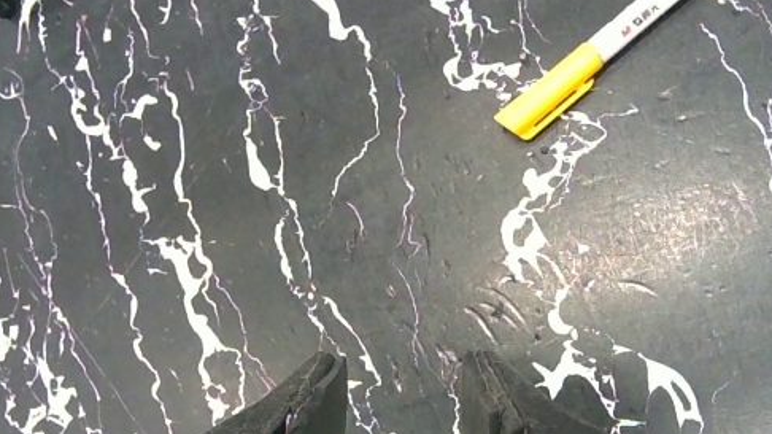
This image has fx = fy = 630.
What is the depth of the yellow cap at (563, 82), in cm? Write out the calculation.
Real span ~ 4.0 cm
Opposite edges: (510, 129), (598, 53)
Apparent span = sqrt((598 - 510)**2 + (129 - 53)**2) = 116 px
Depth = focal length * real span / apparent span = 630 * 4.0 / 116 = 21.7 cm
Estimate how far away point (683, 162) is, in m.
0.218
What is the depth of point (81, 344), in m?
0.312
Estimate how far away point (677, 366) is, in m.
0.215
